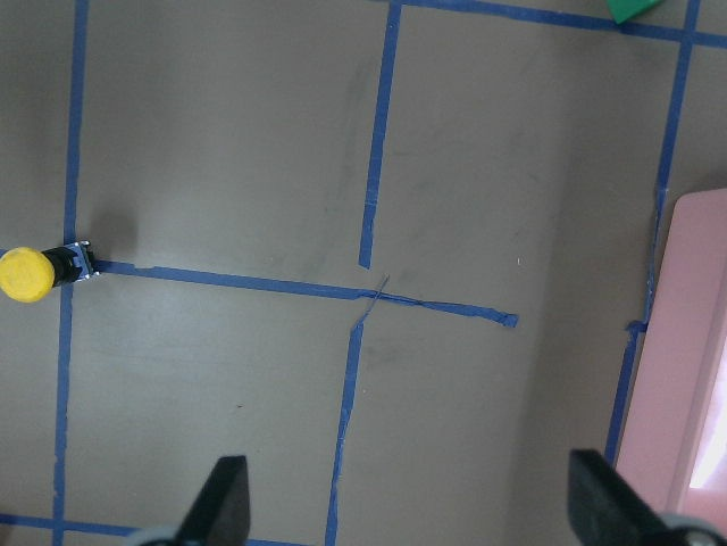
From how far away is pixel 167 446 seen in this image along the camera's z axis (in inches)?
18.08

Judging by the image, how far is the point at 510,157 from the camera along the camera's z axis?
0.429 meters

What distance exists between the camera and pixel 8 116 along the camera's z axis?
419mm

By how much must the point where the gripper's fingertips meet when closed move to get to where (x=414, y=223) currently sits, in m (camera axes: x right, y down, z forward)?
(0.028, -0.100, 0.275)

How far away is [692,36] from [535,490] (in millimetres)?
401

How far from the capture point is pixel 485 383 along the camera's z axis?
1.495 feet

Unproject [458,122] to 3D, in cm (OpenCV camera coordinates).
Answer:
(7.5, -12.3, 42.4)

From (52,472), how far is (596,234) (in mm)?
511

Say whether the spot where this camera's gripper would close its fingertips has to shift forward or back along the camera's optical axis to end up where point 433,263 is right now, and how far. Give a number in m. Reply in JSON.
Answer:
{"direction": "forward", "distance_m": 0.280}

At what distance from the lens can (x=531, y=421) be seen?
461 mm

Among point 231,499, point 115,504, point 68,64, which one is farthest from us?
point 115,504

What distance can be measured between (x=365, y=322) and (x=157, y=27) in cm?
28.6

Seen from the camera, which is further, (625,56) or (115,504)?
(115,504)

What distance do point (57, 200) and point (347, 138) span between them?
9.50 inches

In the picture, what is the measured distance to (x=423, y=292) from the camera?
0.443 metres

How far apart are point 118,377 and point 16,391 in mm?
90

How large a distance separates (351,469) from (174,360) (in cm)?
18.0

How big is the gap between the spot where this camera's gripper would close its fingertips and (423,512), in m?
0.349

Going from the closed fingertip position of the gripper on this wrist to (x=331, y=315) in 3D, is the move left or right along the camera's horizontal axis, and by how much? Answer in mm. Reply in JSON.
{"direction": "left", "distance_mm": 41}

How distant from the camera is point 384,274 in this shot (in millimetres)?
441

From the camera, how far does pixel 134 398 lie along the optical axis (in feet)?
1.485

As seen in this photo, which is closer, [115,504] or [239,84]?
[239,84]

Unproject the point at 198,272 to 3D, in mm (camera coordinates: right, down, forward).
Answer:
(-138, -2, 438)

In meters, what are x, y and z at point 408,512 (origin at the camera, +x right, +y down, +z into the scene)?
(0.039, 0.212, 0.471)

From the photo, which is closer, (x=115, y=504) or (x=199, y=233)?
(x=199, y=233)

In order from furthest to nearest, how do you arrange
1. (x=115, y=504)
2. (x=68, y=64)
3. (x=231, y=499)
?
1. (x=115, y=504)
2. (x=68, y=64)
3. (x=231, y=499)

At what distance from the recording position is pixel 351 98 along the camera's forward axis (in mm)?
420
